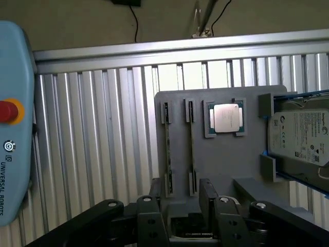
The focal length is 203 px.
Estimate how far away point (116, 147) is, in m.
0.33
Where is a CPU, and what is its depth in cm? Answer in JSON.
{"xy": [225, 118], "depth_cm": 30.5}
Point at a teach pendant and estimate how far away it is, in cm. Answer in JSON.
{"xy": [9, 128], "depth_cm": 28.4}
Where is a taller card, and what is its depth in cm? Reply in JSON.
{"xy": [167, 149], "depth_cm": 31.2}
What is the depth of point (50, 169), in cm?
33.1
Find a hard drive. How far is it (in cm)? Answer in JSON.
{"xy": [301, 136], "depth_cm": 23.7}
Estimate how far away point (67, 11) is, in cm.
117.6
